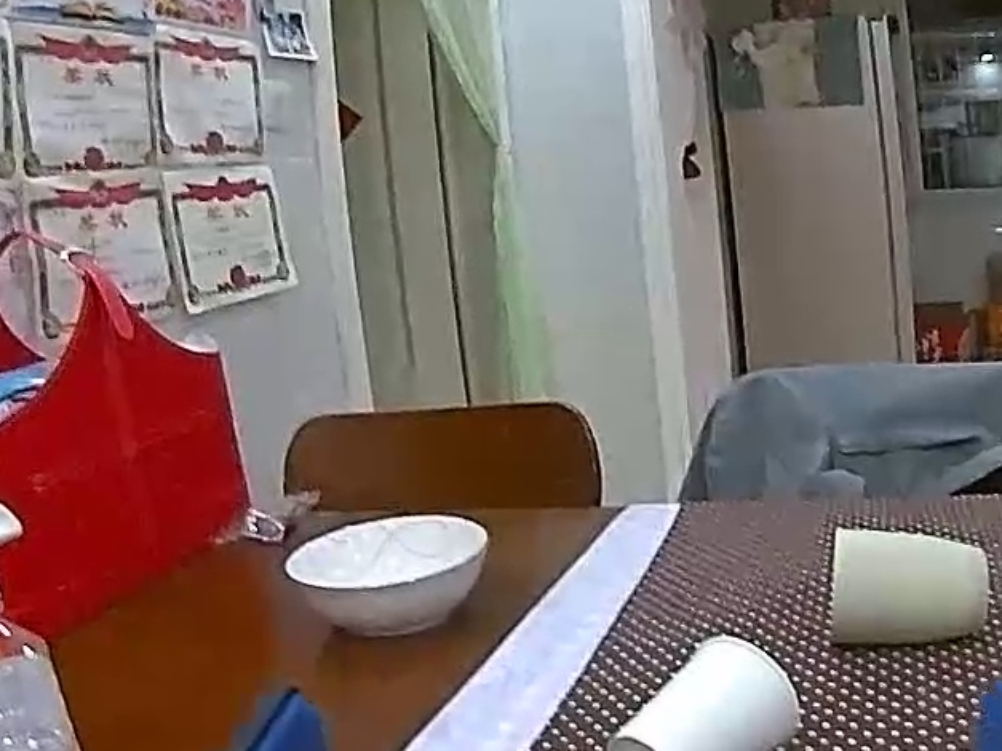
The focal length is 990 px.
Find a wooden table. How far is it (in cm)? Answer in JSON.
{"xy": [190, 692], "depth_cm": 65.8}
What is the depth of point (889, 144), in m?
3.845
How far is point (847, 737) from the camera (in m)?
0.542
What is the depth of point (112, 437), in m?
0.862
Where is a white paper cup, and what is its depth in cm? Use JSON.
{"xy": [700, 724], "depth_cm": 48.4}
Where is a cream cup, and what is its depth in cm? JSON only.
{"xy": [910, 587], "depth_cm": 62.1}
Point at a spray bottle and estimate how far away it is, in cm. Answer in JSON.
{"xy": [8, 692], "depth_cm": 43.1}
